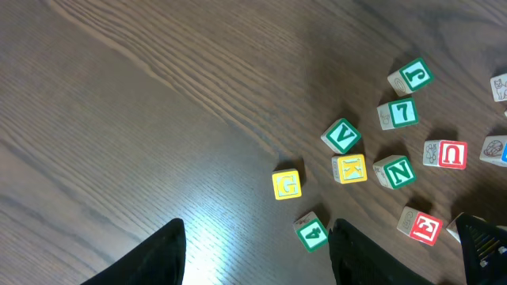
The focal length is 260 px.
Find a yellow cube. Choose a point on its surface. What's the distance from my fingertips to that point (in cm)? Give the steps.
Where the fingertips would meet: at (252, 233), depth ≈ 9.5 cm
Yellow cube: at (286, 177), depth ≈ 29.3 cm
Forward = object depth − fingertip depth = 29.3 − 9.5 = 19.8 cm
Right of the fingertips ≈ 3.6 cm
Down from the fingertips ≈ 0.6 cm
Straight-line distance = √(forward² + right² + down²) = √(19.8² + 3.6² + 0.6²) = 20.1 cm
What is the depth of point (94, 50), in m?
0.343
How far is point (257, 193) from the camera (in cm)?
32.6
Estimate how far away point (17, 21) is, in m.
0.351
